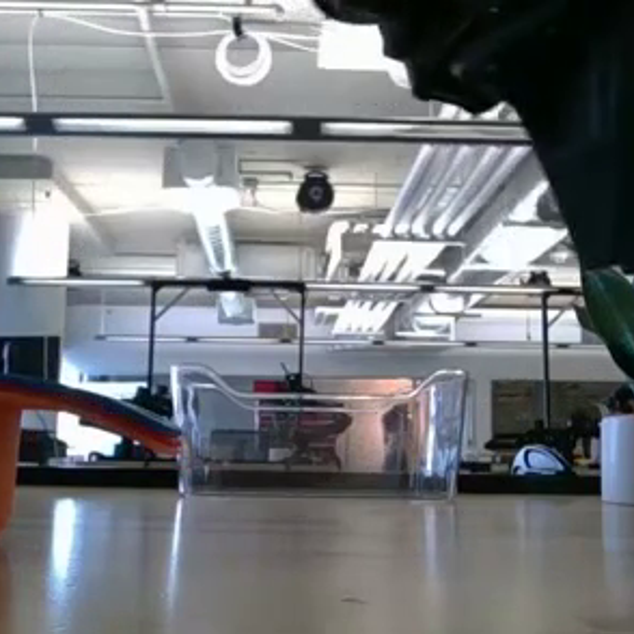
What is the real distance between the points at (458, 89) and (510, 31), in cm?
8.6
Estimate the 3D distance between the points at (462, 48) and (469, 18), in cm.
1.5
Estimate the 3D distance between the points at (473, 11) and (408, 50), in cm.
2.9
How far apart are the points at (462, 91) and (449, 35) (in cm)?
3.5
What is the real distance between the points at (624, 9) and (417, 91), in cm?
10.4
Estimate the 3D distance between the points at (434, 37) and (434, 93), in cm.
2.9
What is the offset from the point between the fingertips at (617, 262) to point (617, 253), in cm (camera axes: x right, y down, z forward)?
-0.5, -0.1, -1.0
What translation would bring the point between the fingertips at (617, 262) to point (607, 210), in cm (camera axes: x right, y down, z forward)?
-1.0, -1.3, -1.4
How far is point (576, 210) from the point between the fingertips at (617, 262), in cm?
2.3
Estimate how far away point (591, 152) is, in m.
0.21
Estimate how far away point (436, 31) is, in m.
0.26
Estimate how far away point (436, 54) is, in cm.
27.2
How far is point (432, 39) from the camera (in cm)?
26.5
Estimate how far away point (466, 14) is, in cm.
25.5
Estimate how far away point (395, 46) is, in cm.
27.9
